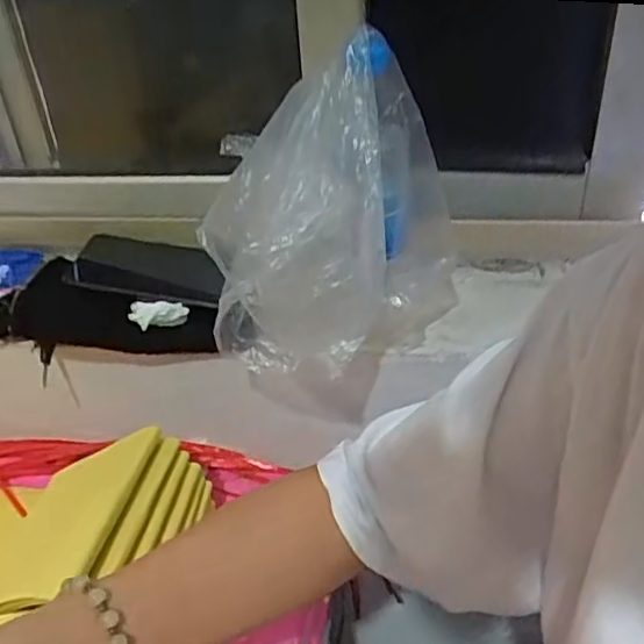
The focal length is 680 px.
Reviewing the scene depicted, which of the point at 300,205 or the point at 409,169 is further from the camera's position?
the point at 409,169

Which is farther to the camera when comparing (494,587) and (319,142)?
(319,142)

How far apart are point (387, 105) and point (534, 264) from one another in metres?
0.21

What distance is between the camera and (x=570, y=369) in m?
0.30

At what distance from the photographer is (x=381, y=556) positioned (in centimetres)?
38.1

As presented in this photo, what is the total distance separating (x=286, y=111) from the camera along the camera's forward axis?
1.476 ft

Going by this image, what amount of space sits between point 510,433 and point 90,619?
20.5 cm

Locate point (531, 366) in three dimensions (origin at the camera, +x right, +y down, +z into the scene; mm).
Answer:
(98, 21, 318)

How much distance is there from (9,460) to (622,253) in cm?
56.1

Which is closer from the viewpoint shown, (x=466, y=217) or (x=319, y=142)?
(x=319, y=142)

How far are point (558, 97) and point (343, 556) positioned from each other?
1.297 feet

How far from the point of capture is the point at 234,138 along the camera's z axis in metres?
0.53

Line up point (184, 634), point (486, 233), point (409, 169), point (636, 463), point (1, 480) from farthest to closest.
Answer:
point (1, 480) → point (486, 233) → point (409, 169) → point (184, 634) → point (636, 463)

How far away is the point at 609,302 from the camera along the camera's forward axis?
286 mm

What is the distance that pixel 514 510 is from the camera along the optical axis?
0.34 m

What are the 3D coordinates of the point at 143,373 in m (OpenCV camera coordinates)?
(-0.161, 0.047, 0.614)

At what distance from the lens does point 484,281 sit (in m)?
0.61

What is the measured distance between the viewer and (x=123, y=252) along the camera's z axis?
25.51 inches

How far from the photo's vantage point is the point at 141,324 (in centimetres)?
55.6

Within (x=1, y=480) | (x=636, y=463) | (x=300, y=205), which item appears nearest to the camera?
(x=636, y=463)

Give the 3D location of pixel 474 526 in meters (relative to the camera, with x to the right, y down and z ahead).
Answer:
(0.078, 0.104, 0.348)

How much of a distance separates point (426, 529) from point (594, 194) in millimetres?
363

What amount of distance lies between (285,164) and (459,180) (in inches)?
6.36
